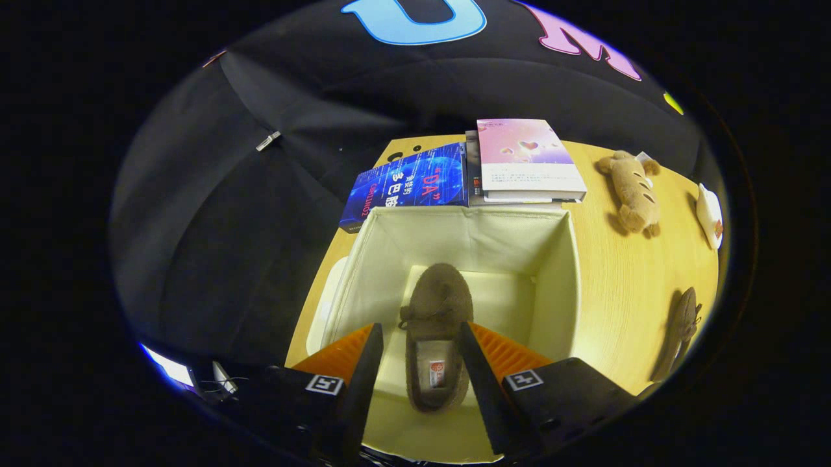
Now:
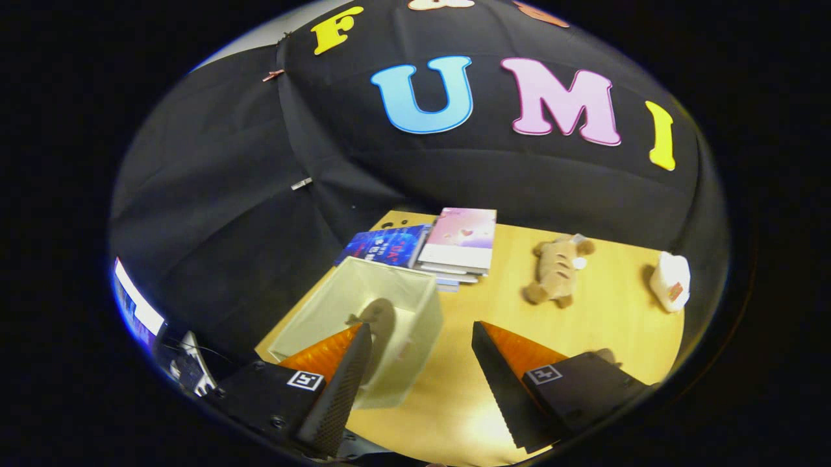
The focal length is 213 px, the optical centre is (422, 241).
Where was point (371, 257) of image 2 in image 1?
[394, 200]
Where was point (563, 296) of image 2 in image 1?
[652, 225]
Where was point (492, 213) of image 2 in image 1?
[543, 122]
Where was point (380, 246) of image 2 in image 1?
[402, 182]
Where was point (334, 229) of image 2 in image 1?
[323, 183]
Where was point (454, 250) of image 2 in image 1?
[527, 169]
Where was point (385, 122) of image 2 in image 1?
[369, 41]
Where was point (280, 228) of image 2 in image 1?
[258, 201]
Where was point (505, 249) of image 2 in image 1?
hidden
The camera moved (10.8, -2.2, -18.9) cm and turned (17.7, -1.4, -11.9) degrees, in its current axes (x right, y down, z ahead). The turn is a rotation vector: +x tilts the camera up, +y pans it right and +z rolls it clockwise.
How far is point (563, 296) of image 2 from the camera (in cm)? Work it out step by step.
In image 1: (652, 225)
Lens distortion: too large to triangulate
Depth by eye ≈ 37.0 cm
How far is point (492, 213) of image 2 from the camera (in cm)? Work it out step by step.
In image 1: (543, 122)
Lens distortion: too large to triangulate
Depth by eye ≈ 58.0 cm
